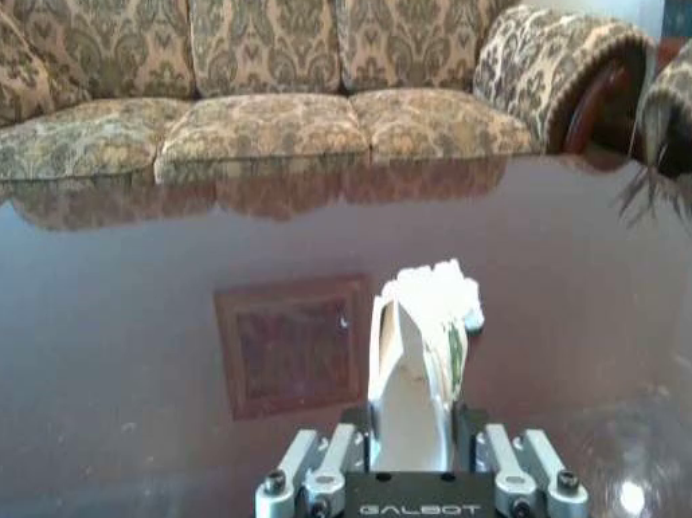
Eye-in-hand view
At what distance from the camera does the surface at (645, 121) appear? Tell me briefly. Roughly 1.22 m from the viewpoint.
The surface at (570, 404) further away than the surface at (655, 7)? No
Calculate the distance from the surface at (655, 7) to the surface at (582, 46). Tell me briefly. Approximately 1.39 m.
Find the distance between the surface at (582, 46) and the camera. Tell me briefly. Estimated at 1.23 m.
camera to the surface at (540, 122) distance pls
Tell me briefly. 1.27 m from the camera.
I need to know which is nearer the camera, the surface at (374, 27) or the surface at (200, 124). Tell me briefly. The surface at (200, 124), it seems.
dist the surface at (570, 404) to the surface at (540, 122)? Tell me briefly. My estimate is 1.07 m.
